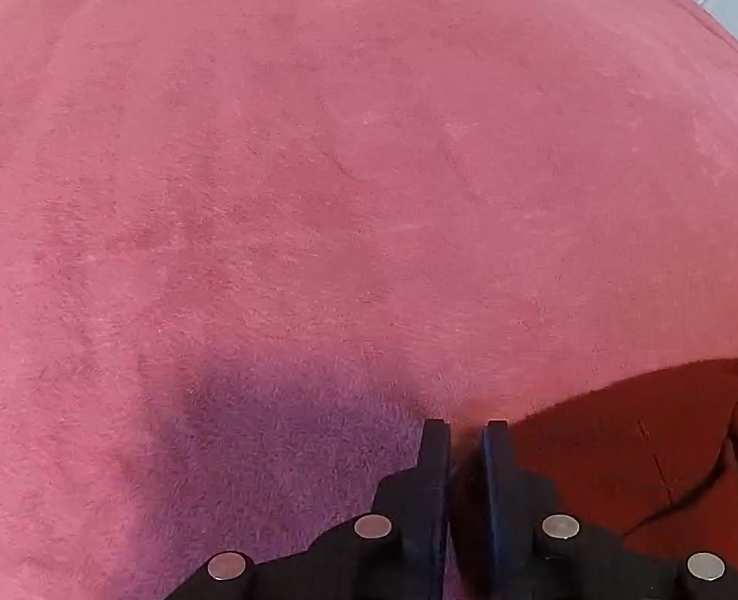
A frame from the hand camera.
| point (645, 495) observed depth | 11.9 cm |
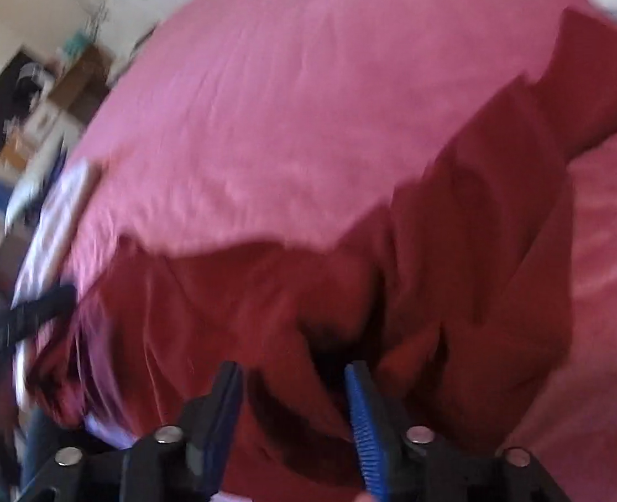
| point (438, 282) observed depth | 13.7 cm |
